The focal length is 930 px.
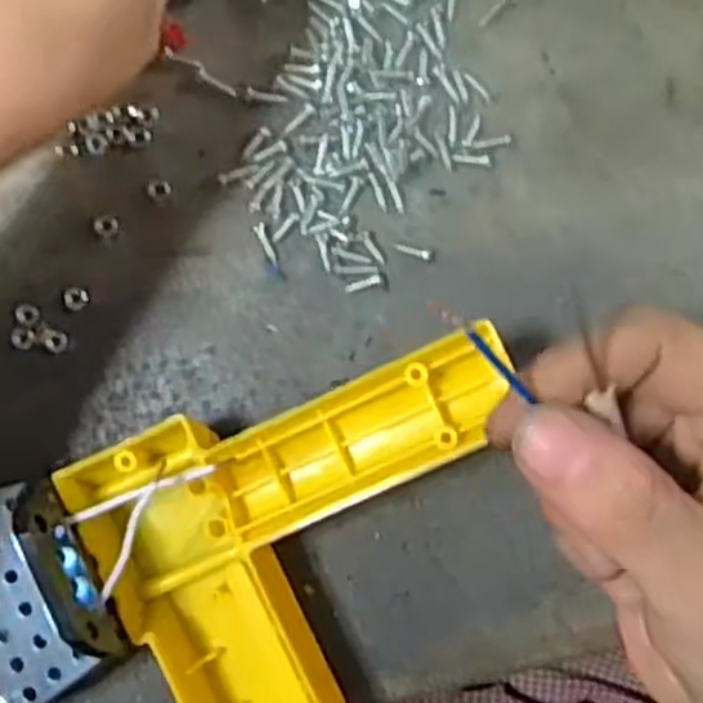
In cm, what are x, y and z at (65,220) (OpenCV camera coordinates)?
(-9.6, -4.3, 31.7)

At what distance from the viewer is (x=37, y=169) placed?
12.60 inches

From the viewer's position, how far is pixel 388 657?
314 millimetres

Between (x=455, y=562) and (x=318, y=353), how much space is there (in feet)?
0.278

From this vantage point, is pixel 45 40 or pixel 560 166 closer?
pixel 45 40

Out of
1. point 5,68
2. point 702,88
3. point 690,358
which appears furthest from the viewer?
point 702,88

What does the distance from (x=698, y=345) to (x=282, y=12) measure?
187 millimetres

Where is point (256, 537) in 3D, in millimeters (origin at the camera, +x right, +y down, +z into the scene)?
(-29, 58, 289)

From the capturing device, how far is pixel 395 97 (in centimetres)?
31.1

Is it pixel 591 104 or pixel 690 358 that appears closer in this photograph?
pixel 690 358

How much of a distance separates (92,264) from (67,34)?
102 mm

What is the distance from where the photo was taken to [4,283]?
0.317 m

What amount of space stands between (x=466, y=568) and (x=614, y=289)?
0.107m

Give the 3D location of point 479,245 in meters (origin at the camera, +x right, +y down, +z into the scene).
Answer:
(0.043, -0.035, 0.312)

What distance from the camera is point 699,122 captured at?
0.311 metres

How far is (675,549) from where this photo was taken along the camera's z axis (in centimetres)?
19.0

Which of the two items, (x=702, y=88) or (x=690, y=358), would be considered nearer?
(x=690, y=358)

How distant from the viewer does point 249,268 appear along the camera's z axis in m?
0.316

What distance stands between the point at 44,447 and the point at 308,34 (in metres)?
0.164

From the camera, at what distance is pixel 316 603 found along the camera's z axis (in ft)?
1.029

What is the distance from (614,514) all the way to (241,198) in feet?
0.580

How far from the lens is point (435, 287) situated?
312 millimetres

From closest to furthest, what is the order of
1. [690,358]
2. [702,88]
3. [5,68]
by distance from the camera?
[690,358], [5,68], [702,88]
